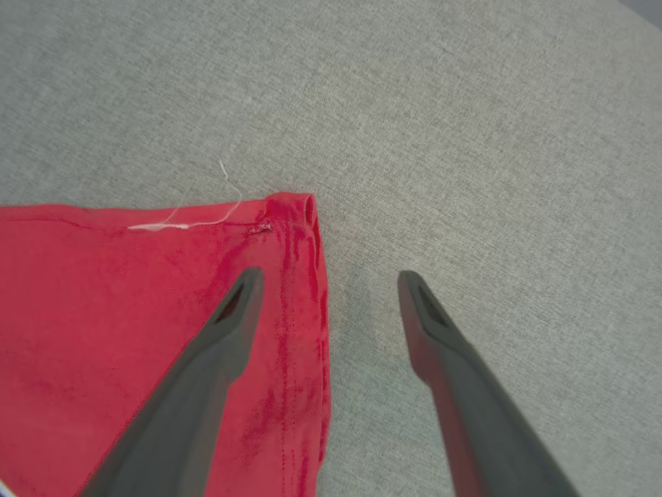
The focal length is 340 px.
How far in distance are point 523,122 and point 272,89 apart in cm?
12.8

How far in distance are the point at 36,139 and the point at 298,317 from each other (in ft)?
0.48

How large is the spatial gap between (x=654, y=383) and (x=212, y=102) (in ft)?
0.88

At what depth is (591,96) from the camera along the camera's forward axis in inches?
7.20

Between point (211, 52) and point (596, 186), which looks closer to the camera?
point (211, 52)

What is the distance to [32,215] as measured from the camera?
14.5 centimetres

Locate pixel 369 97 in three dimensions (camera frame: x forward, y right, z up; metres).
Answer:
(0.165, 0.019, 0.073)

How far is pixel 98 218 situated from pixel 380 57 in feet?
0.50

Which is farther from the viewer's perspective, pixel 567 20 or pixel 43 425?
pixel 567 20

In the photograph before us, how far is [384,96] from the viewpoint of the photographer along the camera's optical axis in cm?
16.6

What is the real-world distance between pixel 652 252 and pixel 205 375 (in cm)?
22.9

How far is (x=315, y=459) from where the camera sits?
0.15 meters

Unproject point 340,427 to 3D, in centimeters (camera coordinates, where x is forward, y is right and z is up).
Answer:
(16.1, 0.5, -8.5)

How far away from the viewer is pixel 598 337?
177 mm

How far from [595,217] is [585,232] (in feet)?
0.03

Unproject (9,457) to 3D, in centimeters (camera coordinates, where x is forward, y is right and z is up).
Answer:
(13.8, -14.2, -9.3)

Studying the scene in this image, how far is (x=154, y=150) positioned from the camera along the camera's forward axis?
152 millimetres

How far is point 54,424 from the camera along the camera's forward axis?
0.462 feet

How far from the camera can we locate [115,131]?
5.91 inches

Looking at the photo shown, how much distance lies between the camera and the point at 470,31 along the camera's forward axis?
0.574ft

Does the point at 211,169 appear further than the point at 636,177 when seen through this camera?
No
